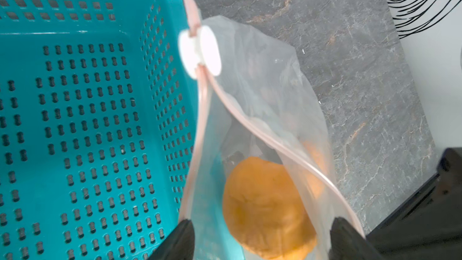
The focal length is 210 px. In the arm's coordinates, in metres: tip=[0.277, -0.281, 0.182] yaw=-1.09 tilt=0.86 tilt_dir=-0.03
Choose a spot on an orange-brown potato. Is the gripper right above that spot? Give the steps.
Orange-brown potato: pixel (264, 210)
Going straight down, the gripper lands at: (187, 195)
Offset right in the picture ≈ 0.016 m
Offset up in the picture ≈ 0.004 m
Picture right, in the arm's axes = (cos(yaw), sin(yaw)) = (cos(-1.09), sin(-1.09)) = (0.462, -0.887)
Picture up, in the arm's axes = (-sin(yaw), cos(yaw)) = (0.887, 0.462)
Move = offset right × picture right + offset up × picture up = 0.016 × (0.462, -0.887) + 0.004 × (0.887, 0.462) = (0.011, -0.012) m
New position = tip + move = (0.277, -0.281) + (0.011, -0.012) = (0.288, -0.293) m
Length of the move = √(0.011² + (-0.012)²) = 0.016 m
Lined up (within 0.02 m)? 0.016 < 0.02, so yes
